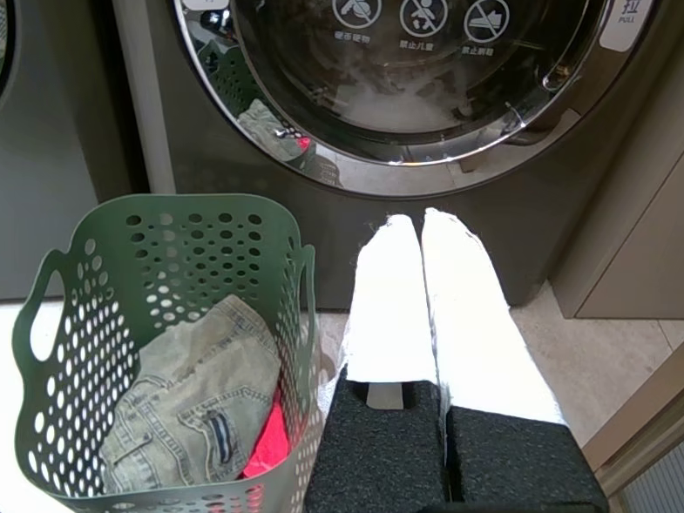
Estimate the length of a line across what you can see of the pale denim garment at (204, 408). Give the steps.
Actual size ≈ 19.1 cm
Endpoints: (137, 379), (259, 433)
Apparent size = √((259 − 137)² + (433 − 379)²) = 133 px
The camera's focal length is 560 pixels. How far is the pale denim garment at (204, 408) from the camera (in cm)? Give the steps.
Distance from the camera = focal length × actual size ÷ apparent size = 560 × 19.1 ÷ 133 = 80.4 cm
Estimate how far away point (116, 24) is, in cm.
68.1
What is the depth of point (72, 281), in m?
0.667
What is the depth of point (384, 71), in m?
0.719
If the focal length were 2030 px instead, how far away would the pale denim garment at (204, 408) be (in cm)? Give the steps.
Distance from the camera = focal length × actual size ÷ apparent size = 2030 × 19.1 ÷ 133 = 291.5 cm
